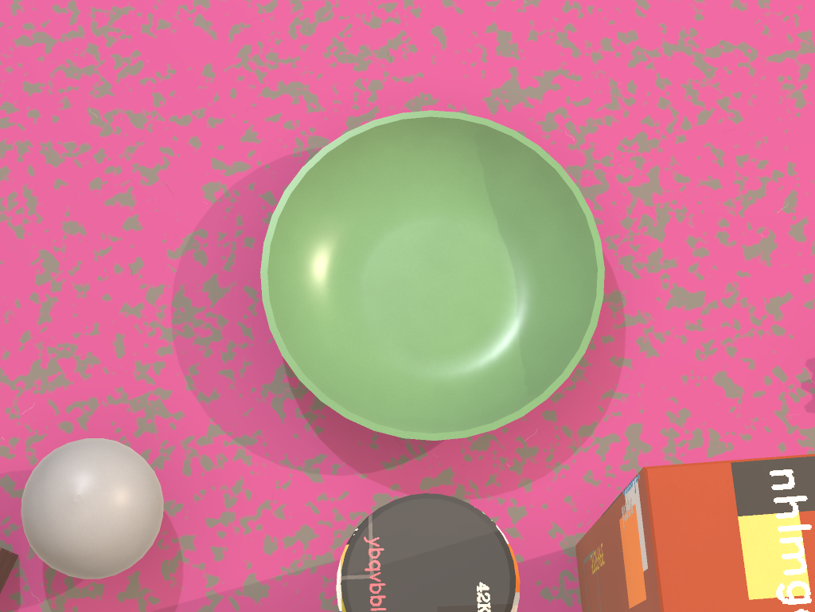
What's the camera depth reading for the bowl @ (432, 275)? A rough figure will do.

0.66 m

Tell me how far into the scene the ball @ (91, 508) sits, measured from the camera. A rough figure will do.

0.58 m

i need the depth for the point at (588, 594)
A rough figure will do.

0.60 m

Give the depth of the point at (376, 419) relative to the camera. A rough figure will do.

0.62 m

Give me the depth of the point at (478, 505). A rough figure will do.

0.64 m

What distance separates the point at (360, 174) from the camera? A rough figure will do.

0.66 m

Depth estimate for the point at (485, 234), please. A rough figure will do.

0.66 m

